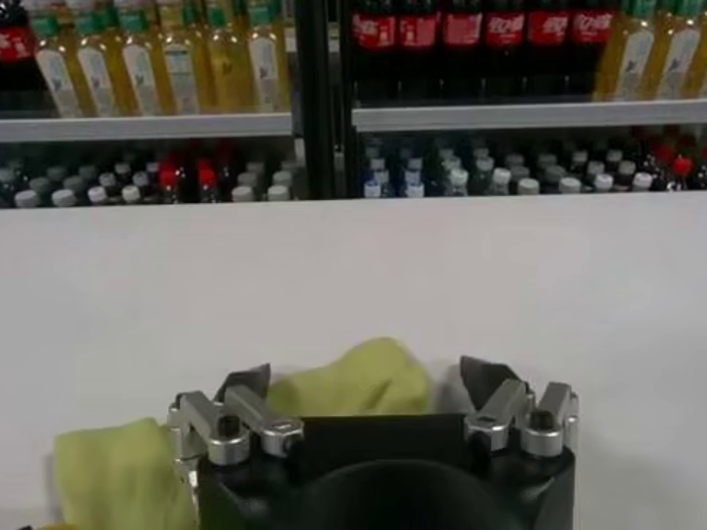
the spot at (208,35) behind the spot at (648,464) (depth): 24 inches
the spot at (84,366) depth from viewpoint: 9 inches
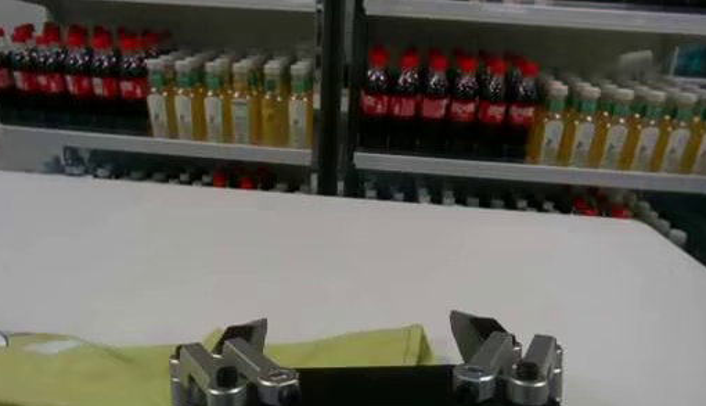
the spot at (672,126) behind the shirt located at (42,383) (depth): 31 inches
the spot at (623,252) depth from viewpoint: 22 inches
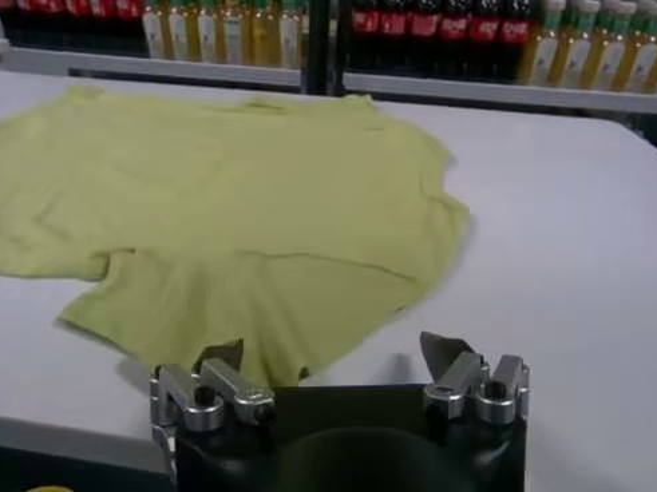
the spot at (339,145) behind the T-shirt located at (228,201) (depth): 5 inches
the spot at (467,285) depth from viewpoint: 12 inches
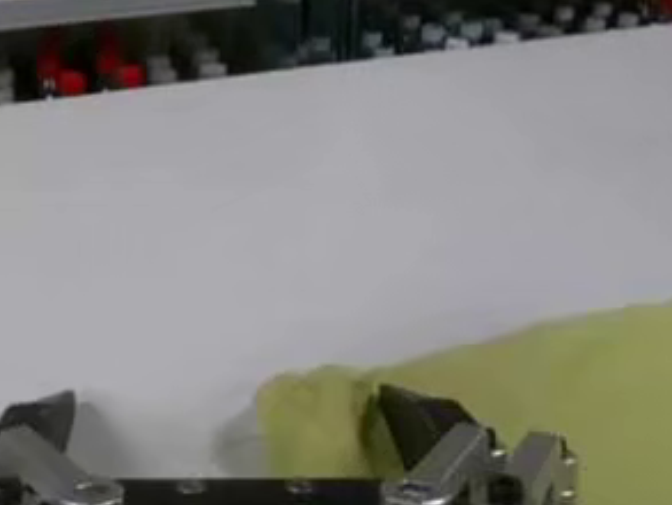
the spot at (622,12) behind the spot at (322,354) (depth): 43 inches
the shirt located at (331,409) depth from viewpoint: 9 inches
